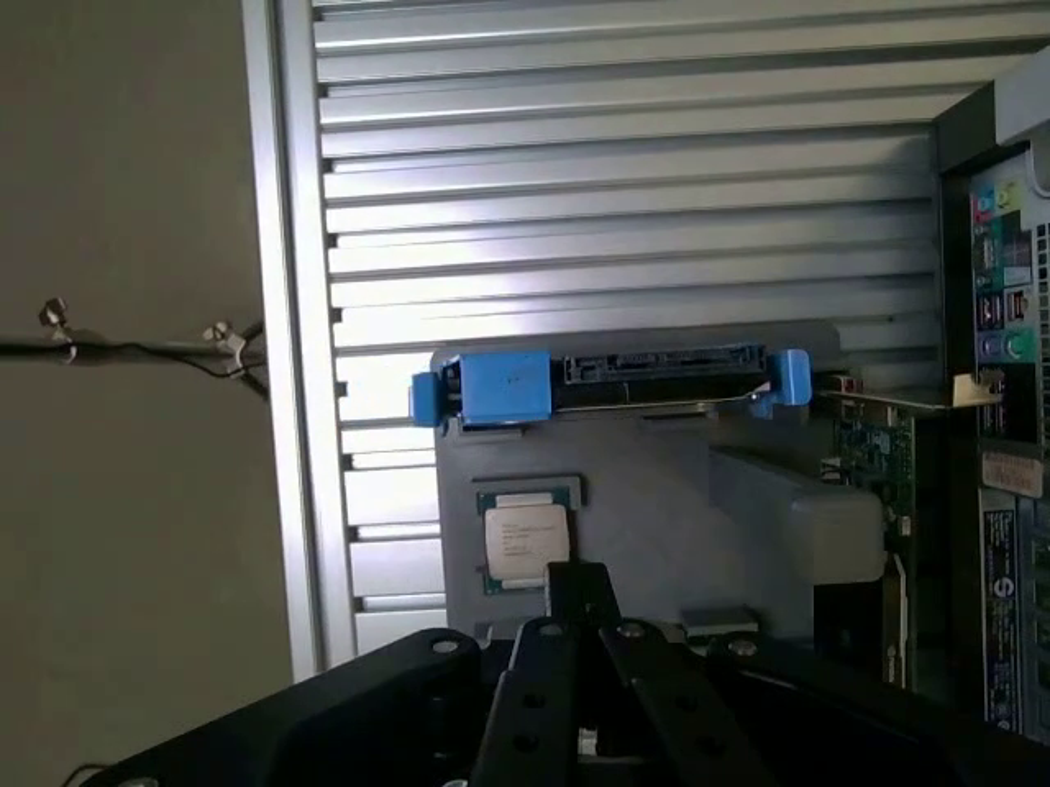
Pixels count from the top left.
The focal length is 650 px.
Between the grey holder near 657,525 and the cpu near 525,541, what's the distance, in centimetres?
7.1 cm

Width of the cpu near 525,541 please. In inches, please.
1.6 in

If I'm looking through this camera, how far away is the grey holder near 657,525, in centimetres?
33.8 cm

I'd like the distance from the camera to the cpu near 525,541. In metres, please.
0.323 m

